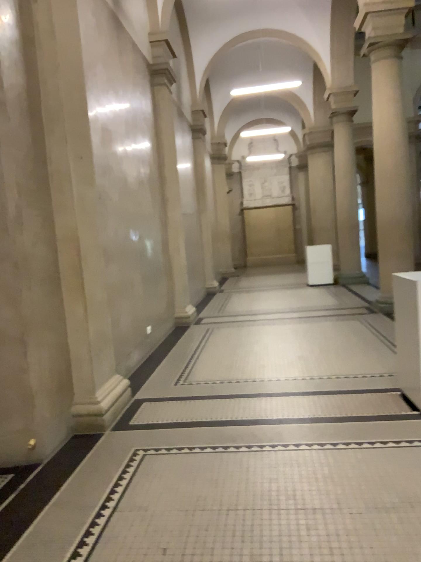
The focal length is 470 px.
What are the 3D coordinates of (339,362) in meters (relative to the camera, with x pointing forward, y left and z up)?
(4.81, -1.31, -0.84)

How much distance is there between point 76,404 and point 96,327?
62 cm

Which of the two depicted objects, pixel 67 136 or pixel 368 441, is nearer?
pixel 368 441

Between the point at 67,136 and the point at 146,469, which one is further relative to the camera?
the point at 67,136

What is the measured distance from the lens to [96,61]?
14.8 ft

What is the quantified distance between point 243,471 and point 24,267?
193 cm

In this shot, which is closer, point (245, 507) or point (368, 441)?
point (245, 507)

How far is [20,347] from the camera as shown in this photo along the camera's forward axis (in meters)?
3.17

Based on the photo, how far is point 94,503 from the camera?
2643mm

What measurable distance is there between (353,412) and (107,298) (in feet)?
7.52

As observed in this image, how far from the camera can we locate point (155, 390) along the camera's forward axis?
4516mm

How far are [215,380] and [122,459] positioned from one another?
5.35ft

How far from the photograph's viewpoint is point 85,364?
12.3 feet

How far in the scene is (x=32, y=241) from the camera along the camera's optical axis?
129 inches

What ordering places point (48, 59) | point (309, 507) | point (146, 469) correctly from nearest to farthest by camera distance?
point (309, 507) < point (146, 469) < point (48, 59)

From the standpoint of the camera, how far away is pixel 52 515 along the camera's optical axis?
254 cm

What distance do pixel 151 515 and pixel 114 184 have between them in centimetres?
335

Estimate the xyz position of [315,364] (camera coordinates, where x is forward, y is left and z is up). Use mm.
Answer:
(4816, -1065, -867)

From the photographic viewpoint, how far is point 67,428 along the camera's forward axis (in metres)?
3.62

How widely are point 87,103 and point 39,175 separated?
100 centimetres

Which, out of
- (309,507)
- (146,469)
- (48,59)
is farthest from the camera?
(48,59)

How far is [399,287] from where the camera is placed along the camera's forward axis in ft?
12.5

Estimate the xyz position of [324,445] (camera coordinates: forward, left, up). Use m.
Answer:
(3.10, -0.74, -1.09)
